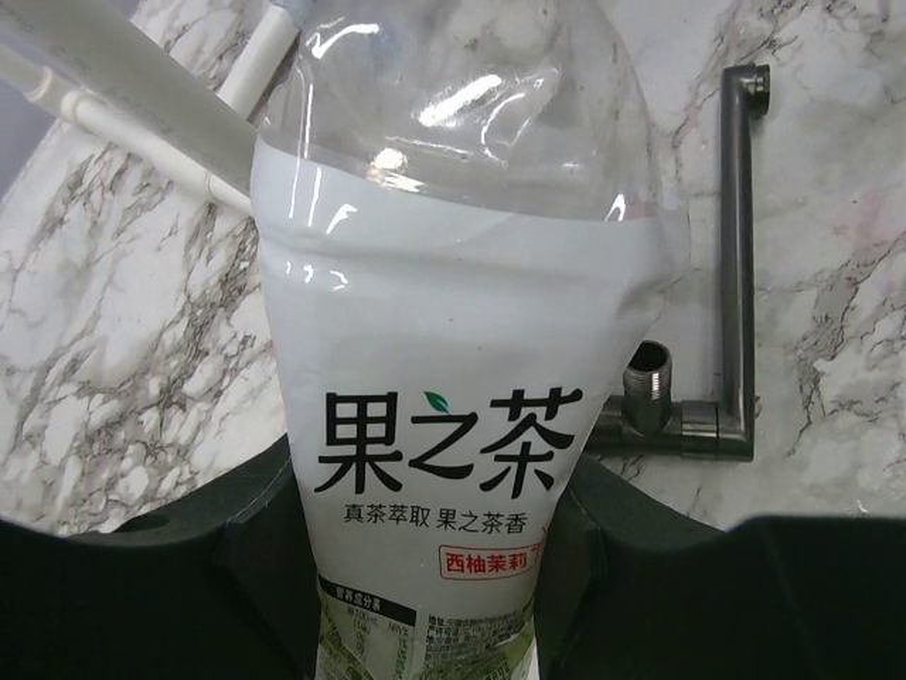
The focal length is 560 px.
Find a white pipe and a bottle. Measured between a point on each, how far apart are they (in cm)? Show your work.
White pipe: at (249, 77), depth: about 40.6 cm
Bottle: at (470, 261), depth: about 7.3 cm
Offset across the image: about 24.4 cm
Depth offset = 40.6 - 7.3 = 33.3 cm
Distance = sqrt(offset across the image^2 + depth offset^2) = sqrt(24.4^2 + 33.3^2) = 41.3 cm
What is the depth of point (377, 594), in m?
0.100
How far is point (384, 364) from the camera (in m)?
0.079
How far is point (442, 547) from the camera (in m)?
0.094
